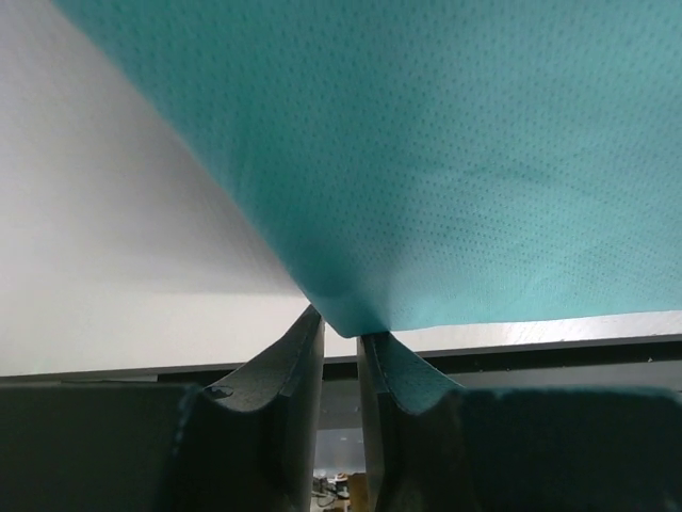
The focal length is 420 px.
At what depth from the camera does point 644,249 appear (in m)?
0.099

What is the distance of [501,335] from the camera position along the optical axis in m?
0.195

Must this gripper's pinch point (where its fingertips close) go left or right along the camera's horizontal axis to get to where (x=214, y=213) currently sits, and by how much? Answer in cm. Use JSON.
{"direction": "left", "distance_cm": 3.2}

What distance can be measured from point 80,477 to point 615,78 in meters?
0.084

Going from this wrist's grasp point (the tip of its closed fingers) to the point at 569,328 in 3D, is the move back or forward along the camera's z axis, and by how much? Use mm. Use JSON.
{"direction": "forward", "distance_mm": 40}

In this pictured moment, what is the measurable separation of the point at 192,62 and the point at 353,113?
0.026 m

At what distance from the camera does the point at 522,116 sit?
0.230 feet

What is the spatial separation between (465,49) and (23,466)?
0.227 feet

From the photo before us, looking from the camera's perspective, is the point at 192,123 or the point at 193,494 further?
the point at 192,123

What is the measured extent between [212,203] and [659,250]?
110mm

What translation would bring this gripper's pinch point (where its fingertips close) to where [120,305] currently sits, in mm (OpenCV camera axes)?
(-81, -1, 5)

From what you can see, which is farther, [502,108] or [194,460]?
[502,108]

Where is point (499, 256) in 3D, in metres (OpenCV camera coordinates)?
(0.037, -0.001, 0.099)

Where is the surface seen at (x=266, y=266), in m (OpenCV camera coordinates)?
(-0.024, 0.001, 0.133)

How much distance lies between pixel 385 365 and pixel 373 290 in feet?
0.090

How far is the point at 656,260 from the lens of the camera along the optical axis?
10.2 centimetres

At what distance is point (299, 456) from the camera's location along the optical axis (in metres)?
0.092

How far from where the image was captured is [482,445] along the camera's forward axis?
3.3 cm

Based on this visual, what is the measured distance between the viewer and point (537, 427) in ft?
0.102

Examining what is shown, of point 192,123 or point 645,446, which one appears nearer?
point 645,446

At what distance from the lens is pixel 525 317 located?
0.420 ft

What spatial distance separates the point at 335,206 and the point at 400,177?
0.049 feet

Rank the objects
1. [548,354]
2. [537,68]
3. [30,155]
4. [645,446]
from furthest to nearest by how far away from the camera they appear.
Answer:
[548,354] > [30,155] > [537,68] > [645,446]

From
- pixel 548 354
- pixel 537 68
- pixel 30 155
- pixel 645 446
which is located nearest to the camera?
pixel 645 446

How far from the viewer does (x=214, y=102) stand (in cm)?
6.8

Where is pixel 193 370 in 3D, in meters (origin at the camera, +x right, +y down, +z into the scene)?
(-0.083, 0.060, 0.230)

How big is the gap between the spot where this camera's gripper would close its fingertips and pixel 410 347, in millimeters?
68
